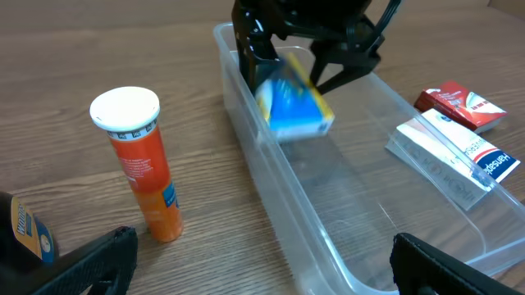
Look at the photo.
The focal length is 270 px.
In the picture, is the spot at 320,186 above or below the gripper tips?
The spot at 320,186 appears above the gripper tips in the picture.
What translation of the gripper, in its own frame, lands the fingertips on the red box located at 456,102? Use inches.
The TCP reaches the red box located at 456,102 after a tool-frame translation of 10.5 inches to the right, 1.2 inches down and 11.2 inches forward.
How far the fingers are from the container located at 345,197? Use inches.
Distance is 7.8 inches.
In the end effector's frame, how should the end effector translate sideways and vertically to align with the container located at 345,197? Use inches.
It's 3.3 inches to the right and 3.7 inches down in the gripper's frame.
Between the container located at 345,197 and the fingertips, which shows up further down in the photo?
The fingertips are further down in the photo.
